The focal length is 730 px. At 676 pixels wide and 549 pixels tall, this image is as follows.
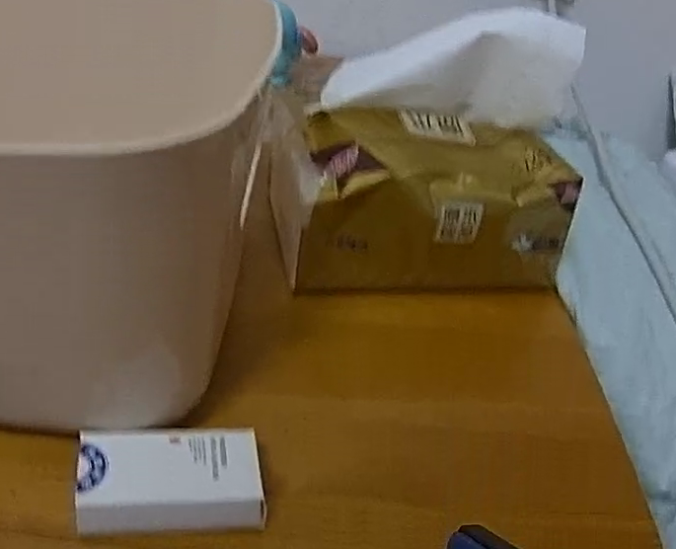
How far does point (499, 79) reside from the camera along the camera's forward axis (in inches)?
13.24

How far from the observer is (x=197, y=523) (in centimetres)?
21.9

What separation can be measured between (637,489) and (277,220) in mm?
205

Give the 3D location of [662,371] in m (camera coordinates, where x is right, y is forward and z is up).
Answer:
(0.170, 0.355, -0.045)

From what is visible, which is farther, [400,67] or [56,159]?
[400,67]

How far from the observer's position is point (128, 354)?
0.215 metres

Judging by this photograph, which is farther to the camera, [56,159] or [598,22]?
[598,22]

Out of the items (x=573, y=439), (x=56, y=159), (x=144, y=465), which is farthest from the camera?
(x=573, y=439)

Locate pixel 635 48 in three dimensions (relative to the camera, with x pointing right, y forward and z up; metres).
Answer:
(0.293, 0.656, 0.222)

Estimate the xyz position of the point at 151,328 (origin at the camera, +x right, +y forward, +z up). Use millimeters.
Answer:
(-55, 213, -16)

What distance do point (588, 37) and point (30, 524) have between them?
63.1 centimetres

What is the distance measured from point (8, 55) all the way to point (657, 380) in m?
0.372

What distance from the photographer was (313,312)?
0.327m

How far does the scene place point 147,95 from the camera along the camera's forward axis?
36.0 centimetres

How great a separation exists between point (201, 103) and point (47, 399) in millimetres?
188

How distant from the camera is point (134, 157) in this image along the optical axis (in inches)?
6.84

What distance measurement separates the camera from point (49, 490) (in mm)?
226

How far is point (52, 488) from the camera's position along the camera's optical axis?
0.744ft

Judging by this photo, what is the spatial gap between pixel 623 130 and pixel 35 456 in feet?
2.136

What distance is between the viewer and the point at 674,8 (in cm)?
63.3

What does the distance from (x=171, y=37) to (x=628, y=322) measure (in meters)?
0.269

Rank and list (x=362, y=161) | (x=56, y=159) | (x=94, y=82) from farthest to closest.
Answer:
1. (x=94, y=82)
2. (x=362, y=161)
3. (x=56, y=159)

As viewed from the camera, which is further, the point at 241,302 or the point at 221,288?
the point at 241,302
